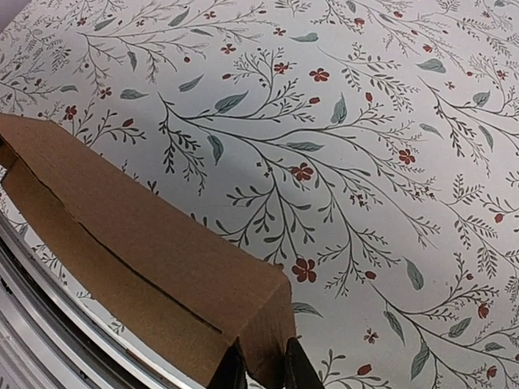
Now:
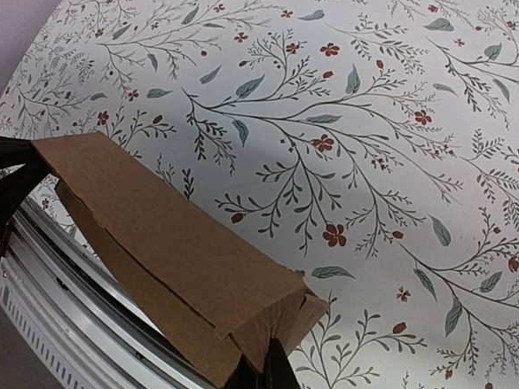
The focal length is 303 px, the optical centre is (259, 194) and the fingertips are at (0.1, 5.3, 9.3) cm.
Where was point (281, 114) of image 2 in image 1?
[261, 136]
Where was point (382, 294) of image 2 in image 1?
[349, 335]
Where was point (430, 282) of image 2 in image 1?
[399, 325]
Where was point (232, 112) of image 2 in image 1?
[209, 127]
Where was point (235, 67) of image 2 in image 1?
[218, 79]
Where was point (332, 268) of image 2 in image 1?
[298, 304]
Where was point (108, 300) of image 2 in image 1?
[51, 308]
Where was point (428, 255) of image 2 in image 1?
[400, 298]
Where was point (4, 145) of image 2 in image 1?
out of view
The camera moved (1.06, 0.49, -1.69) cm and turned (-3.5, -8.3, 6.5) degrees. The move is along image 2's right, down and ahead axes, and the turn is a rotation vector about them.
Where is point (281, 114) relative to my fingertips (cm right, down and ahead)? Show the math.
Match in image 1: (261, 136)
Lens distortion: too large to triangulate
Depth: about 25.2 cm
Right of the camera: about 1.9 cm
Down from the camera: about -6.8 cm
Offset = (right, down, depth) - fingertips = (1.9, -6.8, 25.2) - (0.1, 5.3, 9.3) = (1.8, -12.1, 15.9) cm
Would closing now pinch that exact spot? no
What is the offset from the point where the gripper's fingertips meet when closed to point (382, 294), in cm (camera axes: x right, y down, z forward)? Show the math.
Match in image 1: (349, 335)
Lens distortion: significant, but it mostly cancels in the depth
With the camera's turn undone = (349, 335) rotated by (3.5, 8.3, -6.5) degrees = (411, 307)
Parallax in x = 411 - 382 = 29 px
Pixels from centre = 411 - 259 = 152 px
Depth = (focal length * move right - pixels from centre * move ahead) / parallax = (303 * 1.06 - 152 * (-1.69)) / 29 = (321.18 - (-256.88)) / 29 = 578.06 / 29 = 19.9 cm
Right of the camera: about 8.9 cm
Down from the camera: about 7.2 cm
Offset = (right, down, depth) - fingertips = (8.9, 7.2, 19.9) - (0.1, 5.3, 9.3) = (8.8, 1.9, 10.6) cm
Would closing now pinch that exact spot? no
